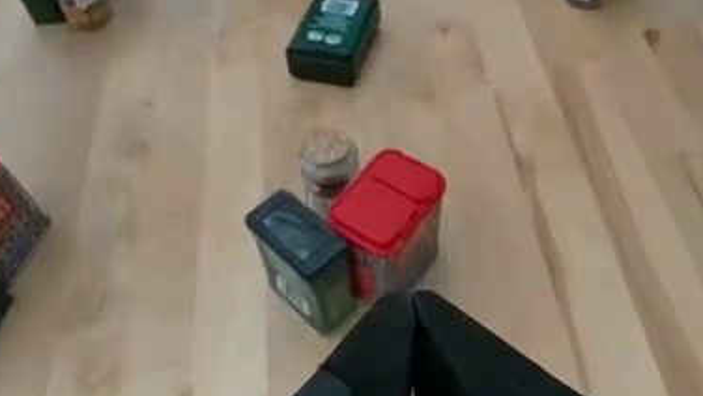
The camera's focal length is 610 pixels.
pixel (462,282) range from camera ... 0.397 metres
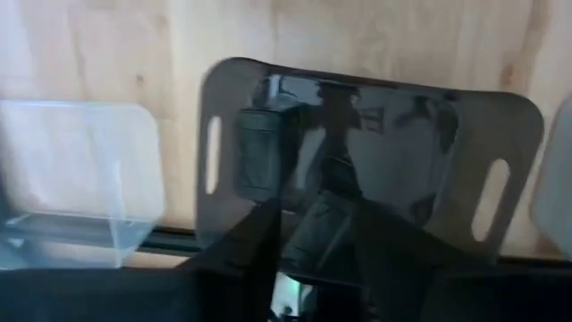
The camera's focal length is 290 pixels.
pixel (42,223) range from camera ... 0.301 metres
